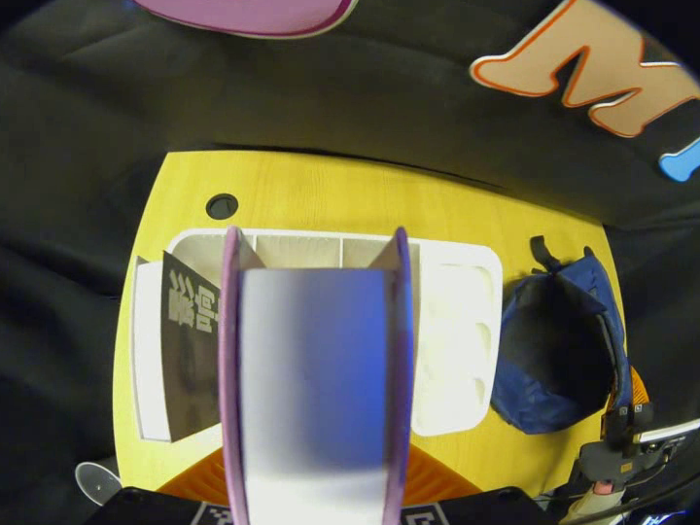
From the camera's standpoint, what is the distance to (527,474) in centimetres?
43.5

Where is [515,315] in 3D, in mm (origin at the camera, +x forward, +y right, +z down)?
(493, 297, 96)

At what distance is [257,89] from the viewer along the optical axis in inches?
12.19

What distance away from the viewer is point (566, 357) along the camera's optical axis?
15.85 inches

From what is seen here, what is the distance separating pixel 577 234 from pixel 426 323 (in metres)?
0.651

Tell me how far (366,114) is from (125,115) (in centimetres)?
32.5

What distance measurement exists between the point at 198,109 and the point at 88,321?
0.618m

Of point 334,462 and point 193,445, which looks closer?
point 334,462

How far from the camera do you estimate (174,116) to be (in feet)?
1.108

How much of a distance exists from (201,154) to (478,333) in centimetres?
53.4

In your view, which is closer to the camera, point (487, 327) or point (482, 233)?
point (487, 327)

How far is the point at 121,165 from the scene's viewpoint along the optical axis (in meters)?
0.385

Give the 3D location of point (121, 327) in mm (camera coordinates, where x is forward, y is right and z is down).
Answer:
(355, -333, 96)

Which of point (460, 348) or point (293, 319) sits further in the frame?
point (460, 348)

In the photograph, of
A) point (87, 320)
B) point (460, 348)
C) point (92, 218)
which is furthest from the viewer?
point (87, 320)

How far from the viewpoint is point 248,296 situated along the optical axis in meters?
0.073

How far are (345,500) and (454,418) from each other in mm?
287

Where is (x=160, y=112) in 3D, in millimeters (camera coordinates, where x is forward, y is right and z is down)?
(320, -243, -244)

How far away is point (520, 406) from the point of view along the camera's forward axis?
0.445 m

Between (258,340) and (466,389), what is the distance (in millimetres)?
311

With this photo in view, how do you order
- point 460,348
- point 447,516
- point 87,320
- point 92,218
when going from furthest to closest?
point 87,320 > point 92,218 > point 460,348 > point 447,516

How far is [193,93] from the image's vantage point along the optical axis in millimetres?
296

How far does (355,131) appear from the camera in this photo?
0.413 meters
